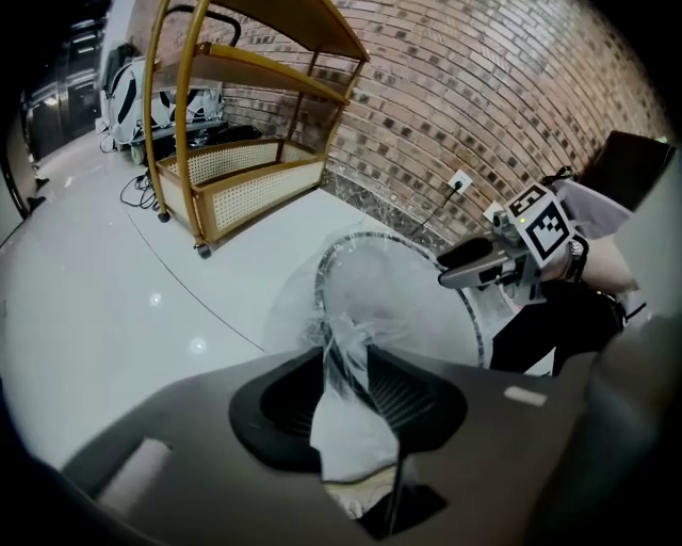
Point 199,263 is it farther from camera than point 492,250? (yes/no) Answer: Yes.
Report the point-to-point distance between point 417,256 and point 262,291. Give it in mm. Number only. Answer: 356
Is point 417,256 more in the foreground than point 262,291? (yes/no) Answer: Yes.
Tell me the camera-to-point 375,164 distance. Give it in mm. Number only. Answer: 692
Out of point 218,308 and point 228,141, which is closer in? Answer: point 218,308
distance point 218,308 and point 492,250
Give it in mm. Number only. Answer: 521
